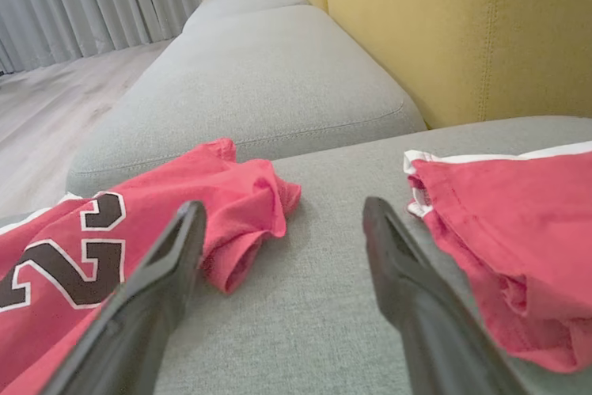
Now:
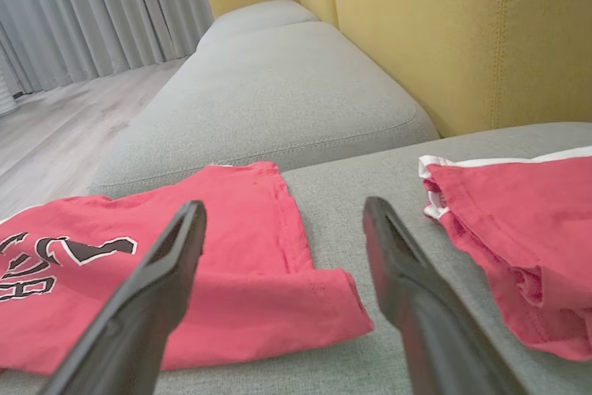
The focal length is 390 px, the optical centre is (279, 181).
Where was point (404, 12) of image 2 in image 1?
out of view
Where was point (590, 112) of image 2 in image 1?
[577, 106]
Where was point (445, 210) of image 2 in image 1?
[429, 209]
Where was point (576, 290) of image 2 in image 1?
[562, 300]
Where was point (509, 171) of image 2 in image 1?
[496, 168]
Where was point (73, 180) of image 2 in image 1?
[54, 163]
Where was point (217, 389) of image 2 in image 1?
out of view
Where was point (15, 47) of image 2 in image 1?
out of view
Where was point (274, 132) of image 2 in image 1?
[258, 120]
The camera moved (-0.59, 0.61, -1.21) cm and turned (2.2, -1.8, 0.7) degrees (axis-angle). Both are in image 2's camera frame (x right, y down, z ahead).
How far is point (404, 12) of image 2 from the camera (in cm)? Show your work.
Match in image 1: out of view, so can't triangulate
Depth: about 72.9 cm
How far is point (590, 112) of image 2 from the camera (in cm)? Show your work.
Match in image 1: (577, 106)
Lens distortion: too large to triangulate
Depth: about 51.0 cm
